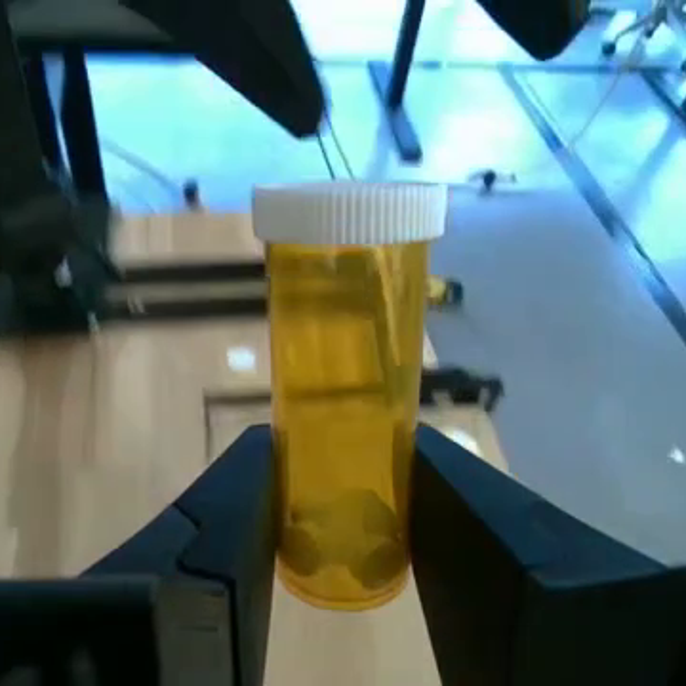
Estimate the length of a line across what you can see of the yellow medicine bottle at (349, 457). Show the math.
Real size ≈ 6.3 cm
Edge pixels: (349, 181), (349, 610)
Size in pixels = 610 - 181 = 429 px
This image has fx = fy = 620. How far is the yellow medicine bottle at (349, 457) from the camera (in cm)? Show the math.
Distance from the camera = focal length · real size / size in pixels = 620 · 6.3 / 429 = 9.1 cm
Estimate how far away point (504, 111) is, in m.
2.775
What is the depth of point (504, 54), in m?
3.135
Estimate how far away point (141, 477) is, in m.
0.550
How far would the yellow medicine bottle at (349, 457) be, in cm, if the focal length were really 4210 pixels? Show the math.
Distance from the camera = focal length · real size / size in pixels = 4210 · 6.3 / 429 = 61.8 cm
